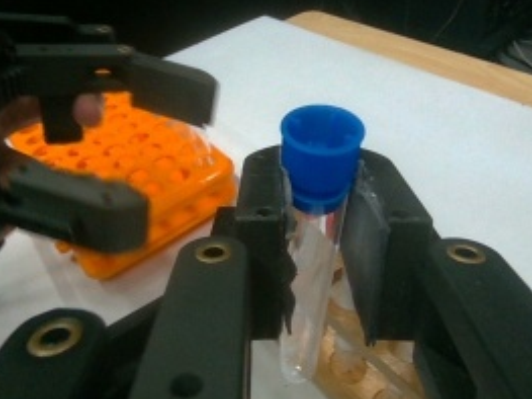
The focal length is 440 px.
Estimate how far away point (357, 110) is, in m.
0.450
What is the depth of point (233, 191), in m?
0.341
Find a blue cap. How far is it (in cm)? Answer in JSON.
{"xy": [322, 130], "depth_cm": 7.7}
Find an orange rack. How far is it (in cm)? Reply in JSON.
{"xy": [144, 148], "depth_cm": 35.4}
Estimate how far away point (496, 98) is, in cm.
43.9
